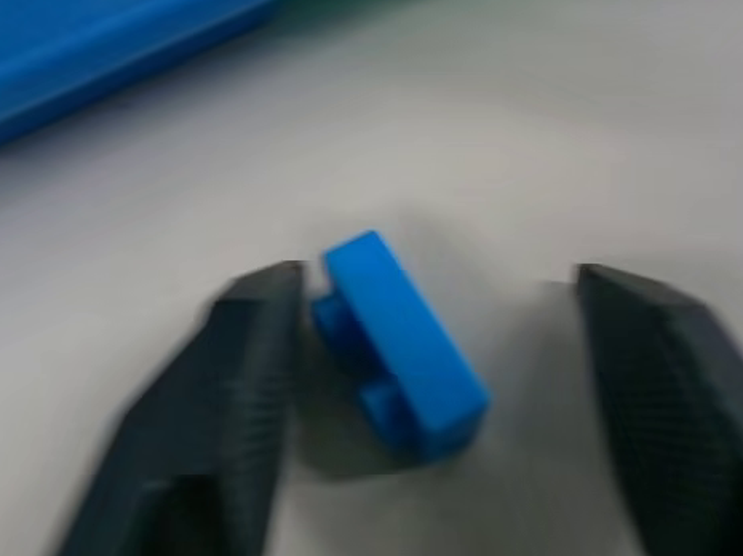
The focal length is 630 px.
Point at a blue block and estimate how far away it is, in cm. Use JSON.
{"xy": [424, 400], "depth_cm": 8.3}
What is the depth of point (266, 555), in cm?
7.8
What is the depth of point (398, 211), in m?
0.118
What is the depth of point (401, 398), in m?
0.087
